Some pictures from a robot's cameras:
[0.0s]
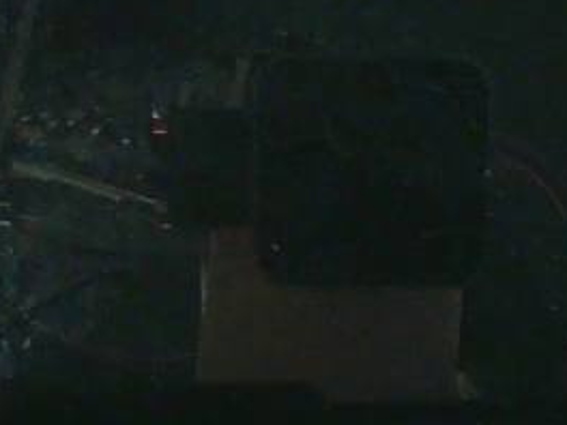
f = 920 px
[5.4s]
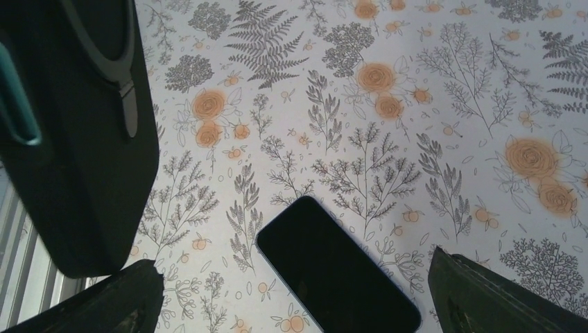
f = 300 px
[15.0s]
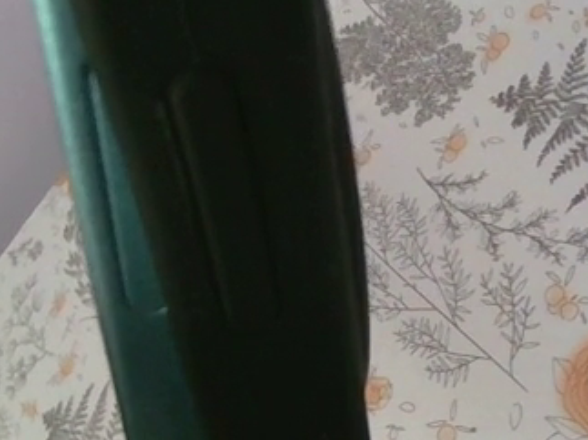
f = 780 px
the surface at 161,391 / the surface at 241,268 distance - 1.4 cm.
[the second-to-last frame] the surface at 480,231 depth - 26.4 cm.
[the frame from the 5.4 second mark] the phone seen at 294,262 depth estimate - 26.6 cm.
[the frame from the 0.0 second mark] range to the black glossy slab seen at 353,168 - 8.8 cm.
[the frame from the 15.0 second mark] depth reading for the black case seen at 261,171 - 6.1 cm.
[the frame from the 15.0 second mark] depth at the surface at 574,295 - 32.3 cm.
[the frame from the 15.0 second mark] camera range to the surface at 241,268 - 6.3 cm.
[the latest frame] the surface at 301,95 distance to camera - 5.9 cm.
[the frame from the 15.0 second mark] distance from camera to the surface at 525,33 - 39.9 cm.
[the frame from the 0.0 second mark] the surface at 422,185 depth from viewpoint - 8.8 cm.
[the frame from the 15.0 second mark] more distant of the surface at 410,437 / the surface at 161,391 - The surface at 410,437.
